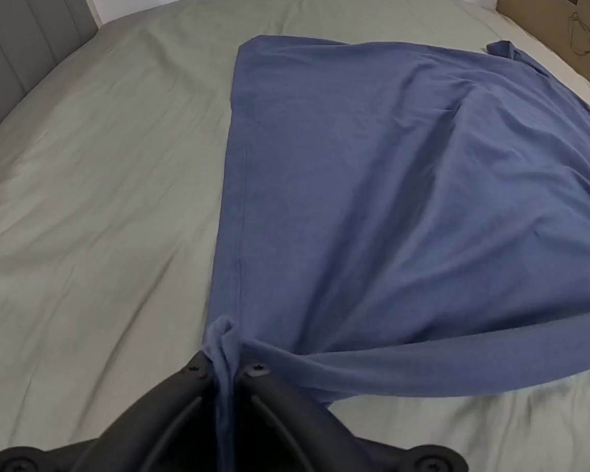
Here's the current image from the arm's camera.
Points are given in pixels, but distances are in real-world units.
The distance of point x=453, y=113 from point x=147, y=344 is about 0.340 m.
Point x=40, y=138 is farther from the camera than point x=156, y=417 by 0.223 m.
The camera is separated from point x=91, y=303 by 0.160 m.
